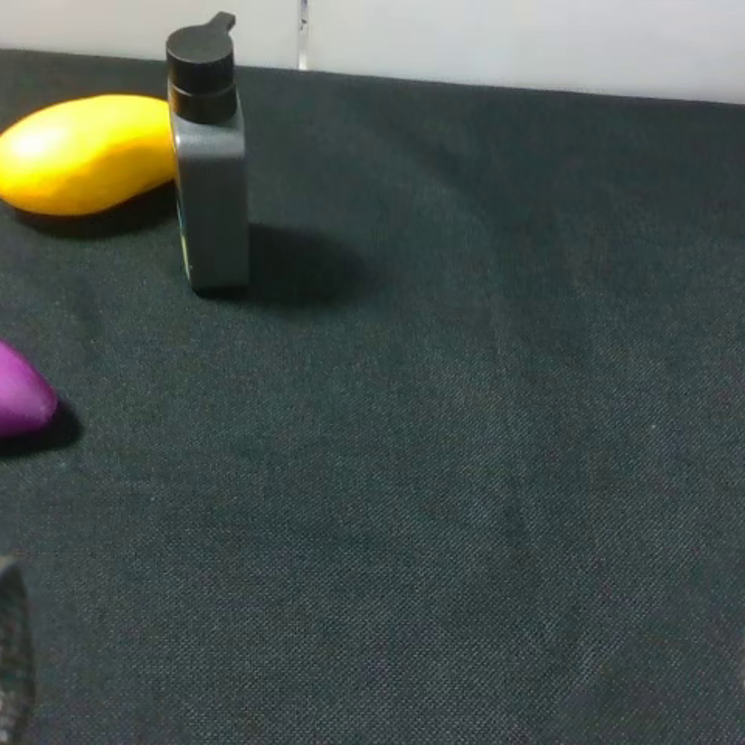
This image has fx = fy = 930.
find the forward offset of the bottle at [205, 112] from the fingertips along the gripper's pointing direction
36.3 cm.
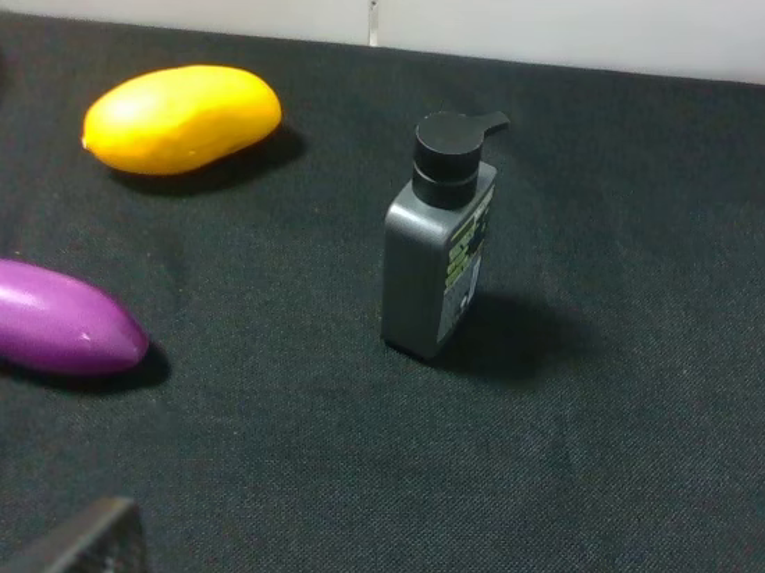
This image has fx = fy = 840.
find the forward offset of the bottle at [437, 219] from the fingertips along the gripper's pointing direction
29.6 cm.
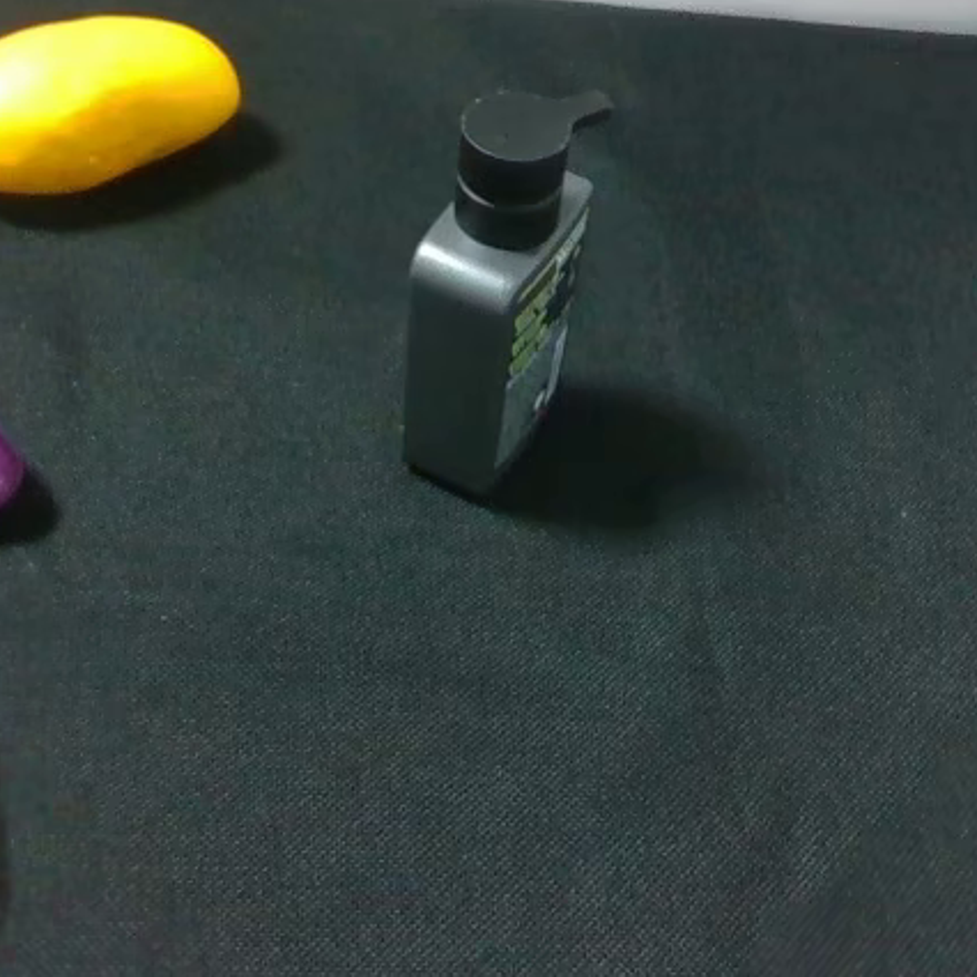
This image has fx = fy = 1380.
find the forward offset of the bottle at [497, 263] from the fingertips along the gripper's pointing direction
29.6 cm.
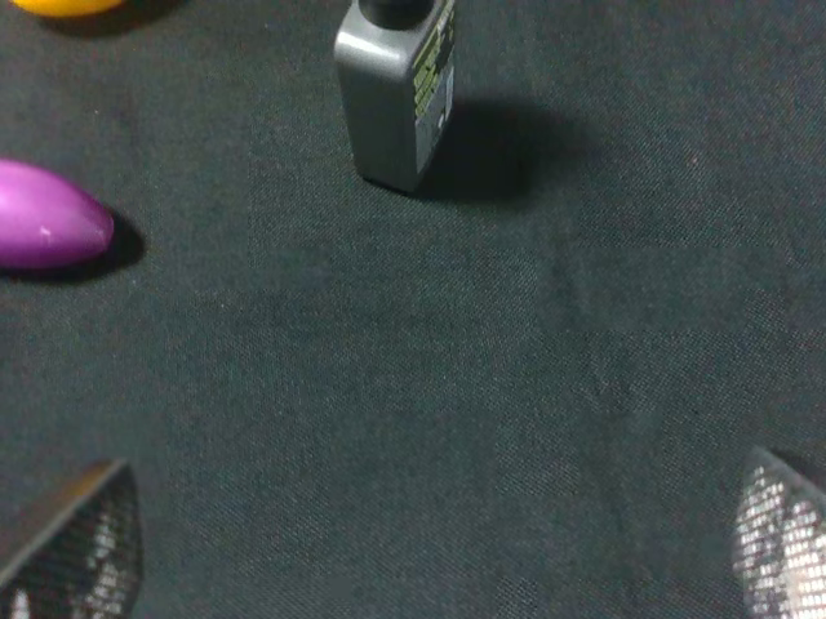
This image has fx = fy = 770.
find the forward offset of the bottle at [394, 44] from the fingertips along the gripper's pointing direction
23.9 cm.
